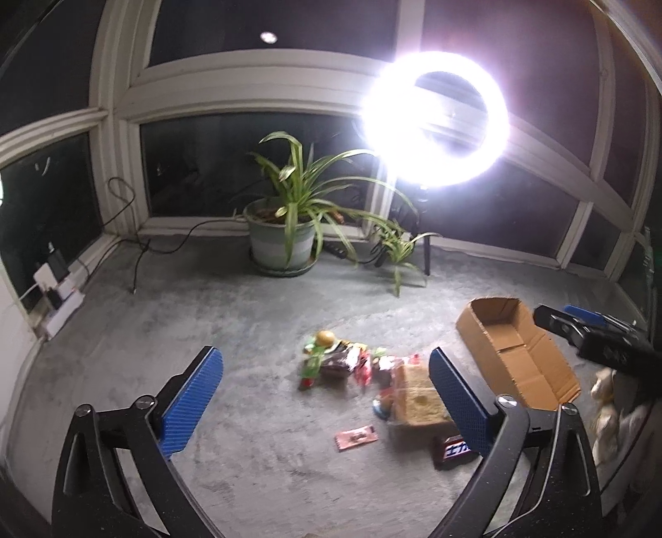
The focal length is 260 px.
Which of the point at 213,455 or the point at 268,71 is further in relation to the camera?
the point at 268,71

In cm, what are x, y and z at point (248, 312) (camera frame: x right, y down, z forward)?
(-13.2, 6.5, 41.8)

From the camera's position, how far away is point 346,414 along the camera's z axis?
0.291 m

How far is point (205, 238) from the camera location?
0.600m

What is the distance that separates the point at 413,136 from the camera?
0.399 meters

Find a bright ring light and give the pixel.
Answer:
(435, 120)

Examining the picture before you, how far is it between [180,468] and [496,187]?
3.079 feet

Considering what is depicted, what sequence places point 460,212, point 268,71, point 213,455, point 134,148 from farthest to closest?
point 460,212 > point 134,148 > point 268,71 > point 213,455

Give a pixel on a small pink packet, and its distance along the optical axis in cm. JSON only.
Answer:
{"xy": [357, 438], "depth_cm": 26.3}

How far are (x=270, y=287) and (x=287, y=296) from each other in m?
0.040

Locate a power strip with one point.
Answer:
(62, 298)

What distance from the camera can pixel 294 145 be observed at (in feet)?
1.126

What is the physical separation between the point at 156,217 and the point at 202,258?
0.291 metres

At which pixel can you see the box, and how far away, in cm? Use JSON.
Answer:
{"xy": [517, 348], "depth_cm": 39.1}

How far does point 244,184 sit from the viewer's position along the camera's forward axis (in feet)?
1.986

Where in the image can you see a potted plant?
(286, 232)

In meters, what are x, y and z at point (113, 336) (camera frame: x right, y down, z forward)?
(-0.367, 0.107, 0.315)

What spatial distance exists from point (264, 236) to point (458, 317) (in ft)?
1.315

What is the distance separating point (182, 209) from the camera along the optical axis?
637 millimetres

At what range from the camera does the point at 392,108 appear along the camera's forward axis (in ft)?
1.157

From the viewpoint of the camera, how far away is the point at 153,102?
394mm

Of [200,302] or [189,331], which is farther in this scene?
[200,302]
